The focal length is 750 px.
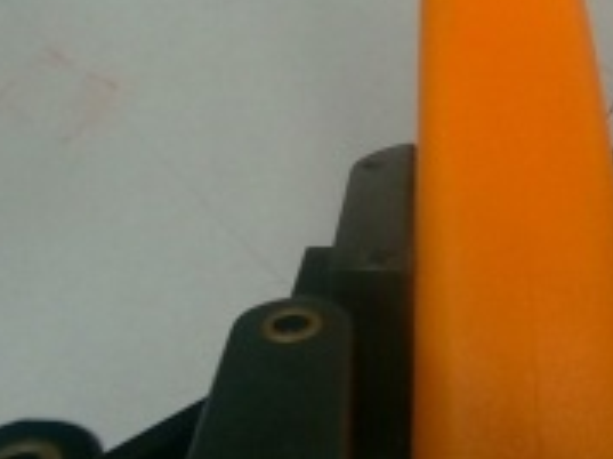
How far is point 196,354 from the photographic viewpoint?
186 mm

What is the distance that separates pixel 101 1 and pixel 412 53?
12.4cm

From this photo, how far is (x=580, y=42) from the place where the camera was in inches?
3.44

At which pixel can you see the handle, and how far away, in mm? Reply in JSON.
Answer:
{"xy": [508, 97], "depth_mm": 84}

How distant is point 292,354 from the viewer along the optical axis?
0.227ft

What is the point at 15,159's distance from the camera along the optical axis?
0.245 m

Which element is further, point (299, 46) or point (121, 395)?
point (299, 46)

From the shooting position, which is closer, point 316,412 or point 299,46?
point 316,412

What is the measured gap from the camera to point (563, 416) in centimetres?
6.7

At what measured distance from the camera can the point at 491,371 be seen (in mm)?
71

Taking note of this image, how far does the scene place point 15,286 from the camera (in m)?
0.220

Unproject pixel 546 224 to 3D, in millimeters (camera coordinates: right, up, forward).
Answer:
(25, 0, 76)

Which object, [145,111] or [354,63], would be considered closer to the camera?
[354,63]

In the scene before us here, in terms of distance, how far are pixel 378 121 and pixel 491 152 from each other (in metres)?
0.117

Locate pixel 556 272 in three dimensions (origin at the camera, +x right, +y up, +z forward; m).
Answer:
(0.026, -0.004, 0.074)

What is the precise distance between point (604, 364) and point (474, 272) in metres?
0.016

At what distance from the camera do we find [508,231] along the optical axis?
0.077m

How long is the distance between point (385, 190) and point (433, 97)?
1.4 cm
